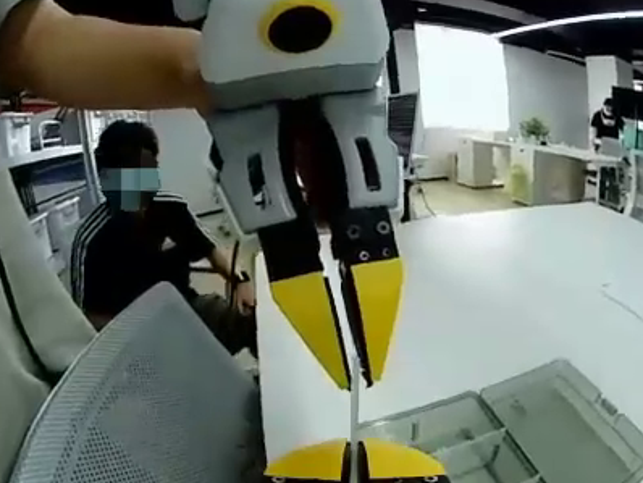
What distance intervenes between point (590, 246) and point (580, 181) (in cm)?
378.0

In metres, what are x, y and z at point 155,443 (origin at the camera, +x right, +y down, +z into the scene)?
(-0.136, 0.154, 0.213)

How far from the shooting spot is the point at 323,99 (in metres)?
0.14

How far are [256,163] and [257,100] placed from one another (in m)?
0.03

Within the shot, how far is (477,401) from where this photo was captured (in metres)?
0.25

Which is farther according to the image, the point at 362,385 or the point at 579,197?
the point at 579,197

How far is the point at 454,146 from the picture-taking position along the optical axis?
15.691ft

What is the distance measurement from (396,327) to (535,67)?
6.06 m

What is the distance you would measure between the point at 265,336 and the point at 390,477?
40.9cm

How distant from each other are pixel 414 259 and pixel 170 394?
1.720ft

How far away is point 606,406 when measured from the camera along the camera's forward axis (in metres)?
0.20

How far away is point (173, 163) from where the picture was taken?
4.24 meters

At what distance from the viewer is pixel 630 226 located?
73.4cm

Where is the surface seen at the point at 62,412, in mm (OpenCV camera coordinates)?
(-171, 101, 151)

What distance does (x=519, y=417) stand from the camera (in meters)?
0.23

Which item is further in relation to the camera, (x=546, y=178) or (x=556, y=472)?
(x=546, y=178)

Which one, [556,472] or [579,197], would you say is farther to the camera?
[579,197]

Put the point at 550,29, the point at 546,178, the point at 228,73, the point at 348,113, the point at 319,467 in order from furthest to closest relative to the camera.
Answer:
the point at 550,29
the point at 546,178
the point at 348,113
the point at 228,73
the point at 319,467

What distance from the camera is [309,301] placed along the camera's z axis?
12.5 centimetres

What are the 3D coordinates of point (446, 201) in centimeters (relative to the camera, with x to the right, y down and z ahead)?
(152.5, -52.6, 398.8)

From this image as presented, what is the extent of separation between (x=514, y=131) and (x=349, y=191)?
5.78m

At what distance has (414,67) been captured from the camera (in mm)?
4315

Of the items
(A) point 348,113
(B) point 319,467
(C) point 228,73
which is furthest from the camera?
(A) point 348,113
